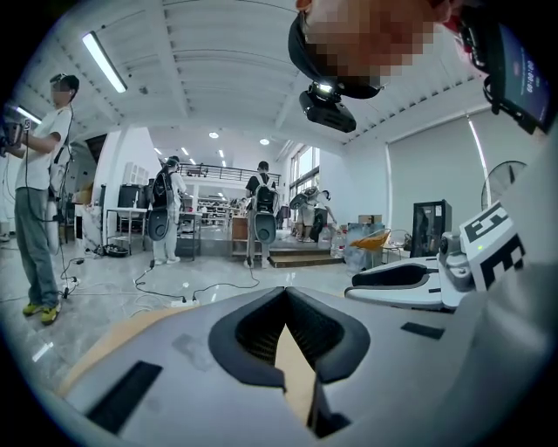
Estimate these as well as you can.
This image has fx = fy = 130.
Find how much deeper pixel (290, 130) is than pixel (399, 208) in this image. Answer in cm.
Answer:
57
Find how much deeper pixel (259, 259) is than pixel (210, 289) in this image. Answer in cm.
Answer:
113
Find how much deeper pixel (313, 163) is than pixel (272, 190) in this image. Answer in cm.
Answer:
265
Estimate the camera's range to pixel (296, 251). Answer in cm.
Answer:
233
